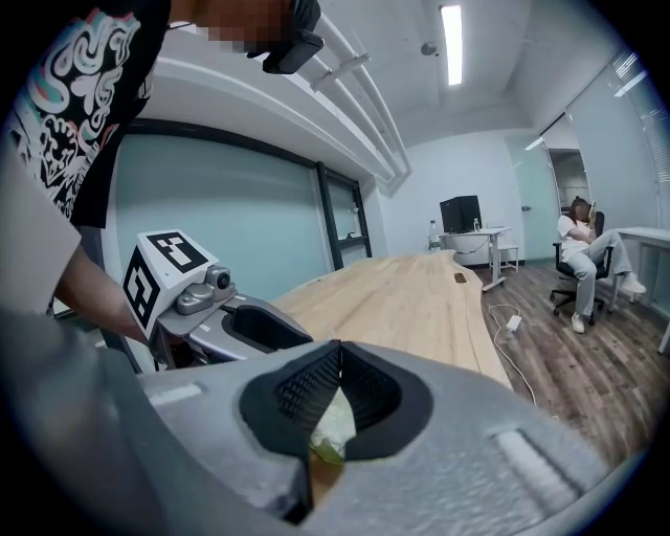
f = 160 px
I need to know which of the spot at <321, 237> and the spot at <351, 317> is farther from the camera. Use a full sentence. Ranking the spot at <321, 237> and the spot at <351, 317> by depth, the farther comes out as the spot at <321, 237>.
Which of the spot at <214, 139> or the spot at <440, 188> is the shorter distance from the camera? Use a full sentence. Measured from the camera, the closer of the spot at <214, 139> and the spot at <440, 188> is the spot at <214, 139>.
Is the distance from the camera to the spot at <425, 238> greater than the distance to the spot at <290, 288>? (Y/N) Y.
